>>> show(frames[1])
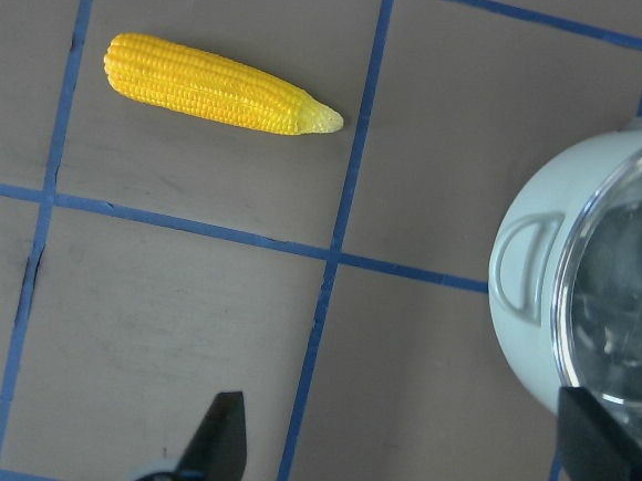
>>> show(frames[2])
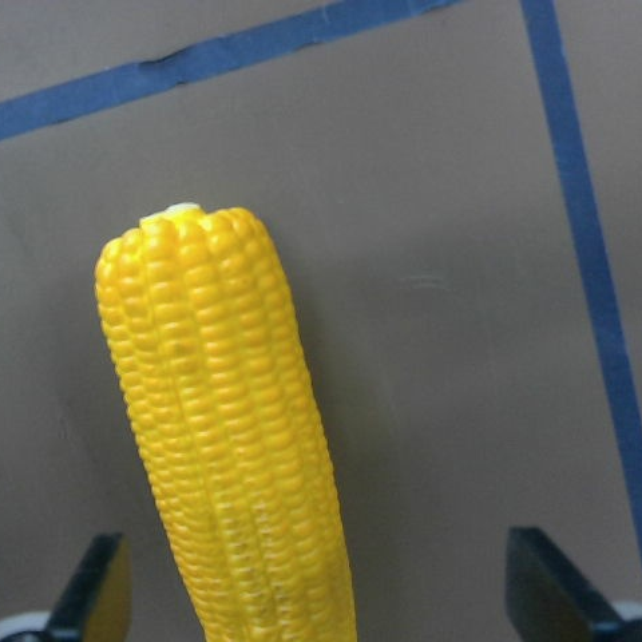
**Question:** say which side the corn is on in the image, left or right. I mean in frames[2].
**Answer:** left

